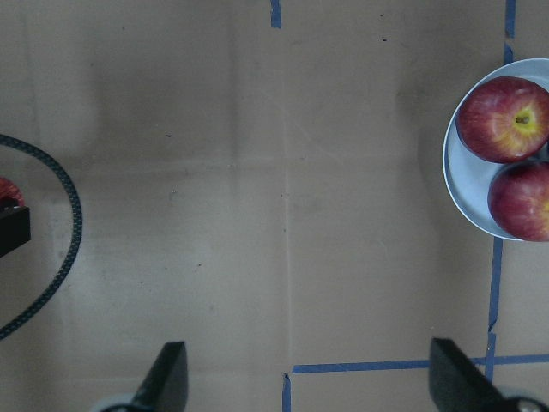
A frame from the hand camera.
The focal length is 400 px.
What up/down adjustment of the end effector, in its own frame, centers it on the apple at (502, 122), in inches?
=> Move the gripper 4.4 in up.
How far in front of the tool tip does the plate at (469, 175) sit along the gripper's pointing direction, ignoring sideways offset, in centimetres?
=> 26.7 cm forward.
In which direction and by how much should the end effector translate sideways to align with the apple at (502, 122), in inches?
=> Just about 7.2 in to the right.
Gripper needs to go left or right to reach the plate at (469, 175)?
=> Hmm, right.
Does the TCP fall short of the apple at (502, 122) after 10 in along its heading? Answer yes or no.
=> no
